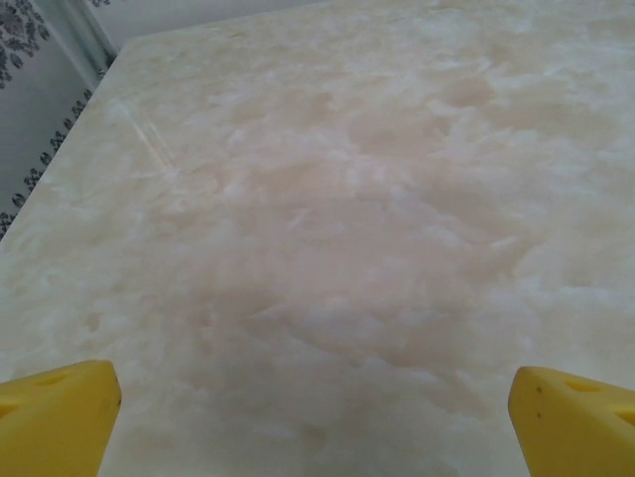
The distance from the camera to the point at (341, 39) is 37 centimetres.
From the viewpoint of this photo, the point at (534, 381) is 8 centimetres away.
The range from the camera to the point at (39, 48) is 42 centimetres.
